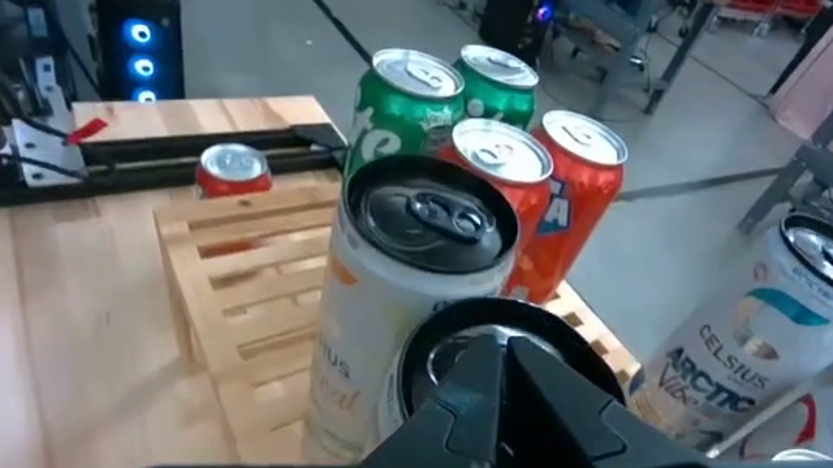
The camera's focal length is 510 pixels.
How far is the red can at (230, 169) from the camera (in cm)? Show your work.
True size ≈ 5.9 cm
Edge pixels: (197, 173), (268, 165)
Size in the image = sqrt((268 - 197)^2 + (173 - 165)^2) = 71 px
Distance = focal length * true size / size in the image = 510 * 5.9 / 71 = 42.4 cm
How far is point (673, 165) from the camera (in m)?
3.073
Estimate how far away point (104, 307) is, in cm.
45.0
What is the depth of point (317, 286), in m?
0.319
